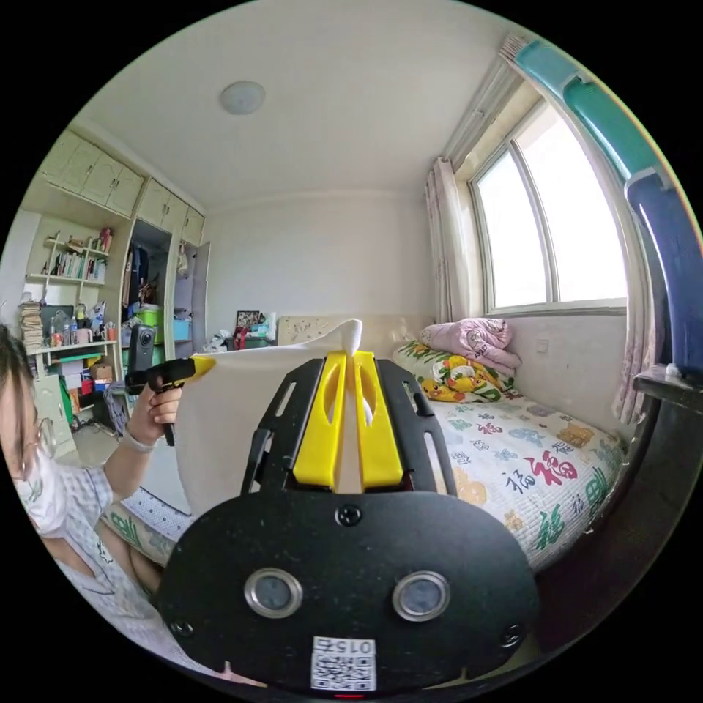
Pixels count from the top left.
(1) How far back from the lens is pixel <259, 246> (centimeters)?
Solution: 277 cm
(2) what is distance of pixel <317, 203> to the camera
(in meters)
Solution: 2.72 m
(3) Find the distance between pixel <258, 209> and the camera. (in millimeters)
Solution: 2681 mm
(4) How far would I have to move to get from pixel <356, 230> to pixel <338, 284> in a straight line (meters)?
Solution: 0.91 m
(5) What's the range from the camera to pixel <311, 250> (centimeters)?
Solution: 282 cm
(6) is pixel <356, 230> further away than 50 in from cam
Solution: yes
